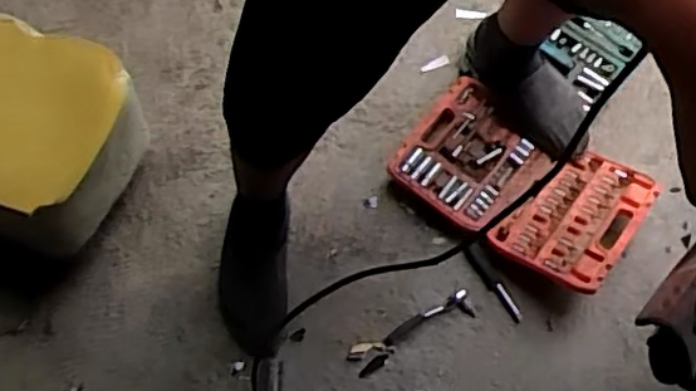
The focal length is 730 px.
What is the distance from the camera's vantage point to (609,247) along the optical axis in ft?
3.680

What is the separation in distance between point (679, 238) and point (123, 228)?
3.020 ft

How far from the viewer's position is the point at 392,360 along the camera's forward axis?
1121 millimetres

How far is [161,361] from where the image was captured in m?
1.102

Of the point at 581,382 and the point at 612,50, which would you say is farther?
the point at 612,50

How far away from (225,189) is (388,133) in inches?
11.71

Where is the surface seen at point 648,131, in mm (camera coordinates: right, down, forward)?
(532, -113, 1286)

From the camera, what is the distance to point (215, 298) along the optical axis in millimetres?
1155

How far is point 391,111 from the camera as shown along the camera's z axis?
129.7 cm

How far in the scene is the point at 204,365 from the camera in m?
1.092

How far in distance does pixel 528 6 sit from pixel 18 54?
2.572 feet

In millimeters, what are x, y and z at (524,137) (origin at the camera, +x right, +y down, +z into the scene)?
(302, -98, 1250)

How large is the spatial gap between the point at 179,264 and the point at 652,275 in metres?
0.772

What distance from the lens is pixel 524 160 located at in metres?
1.247

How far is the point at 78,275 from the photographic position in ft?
3.851

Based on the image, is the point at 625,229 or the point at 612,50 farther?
the point at 612,50

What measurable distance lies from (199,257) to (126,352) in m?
0.185

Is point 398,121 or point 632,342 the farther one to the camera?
point 398,121

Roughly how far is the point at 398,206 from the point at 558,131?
29.9cm

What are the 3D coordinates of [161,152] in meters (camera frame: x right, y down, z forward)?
(-0.315, -0.071, 1.253)

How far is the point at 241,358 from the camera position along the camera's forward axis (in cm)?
109.9
